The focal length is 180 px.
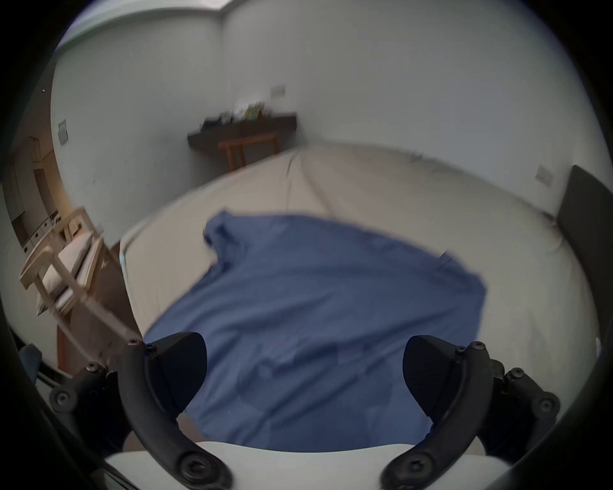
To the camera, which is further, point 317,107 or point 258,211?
point 317,107

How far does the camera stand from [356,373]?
6.98 inches

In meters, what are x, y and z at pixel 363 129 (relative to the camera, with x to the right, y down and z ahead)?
(0.418, -0.859, 1.116)

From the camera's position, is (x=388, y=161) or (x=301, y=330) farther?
(x=388, y=161)

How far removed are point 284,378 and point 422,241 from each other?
38.2cm

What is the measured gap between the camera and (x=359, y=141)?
1.193m

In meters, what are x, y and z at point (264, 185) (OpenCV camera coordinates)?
(-0.151, -0.215, 0.611)

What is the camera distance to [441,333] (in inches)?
7.79

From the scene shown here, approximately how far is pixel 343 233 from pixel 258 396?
1.031 feet

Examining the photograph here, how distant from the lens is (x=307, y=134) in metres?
1.389

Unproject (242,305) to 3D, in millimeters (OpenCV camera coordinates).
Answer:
(-95, 88, 249)

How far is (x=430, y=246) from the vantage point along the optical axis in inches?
13.62

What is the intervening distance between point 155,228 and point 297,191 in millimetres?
473

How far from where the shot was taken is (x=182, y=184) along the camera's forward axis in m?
1.581

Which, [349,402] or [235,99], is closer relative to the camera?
[349,402]

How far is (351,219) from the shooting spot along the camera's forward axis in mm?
428

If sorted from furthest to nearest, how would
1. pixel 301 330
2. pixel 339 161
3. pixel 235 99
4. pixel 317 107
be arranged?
pixel 235 99, pixel 317 107, pixel 339 161, pixel 301 330

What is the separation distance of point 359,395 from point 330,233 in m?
0.288

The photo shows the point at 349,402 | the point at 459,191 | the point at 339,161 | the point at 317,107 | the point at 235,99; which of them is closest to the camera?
the point at 349,402

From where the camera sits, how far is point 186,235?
402 mm

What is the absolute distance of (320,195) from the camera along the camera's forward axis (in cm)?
52.7

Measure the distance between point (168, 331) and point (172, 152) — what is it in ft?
6.375

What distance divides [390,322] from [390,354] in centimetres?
4.5
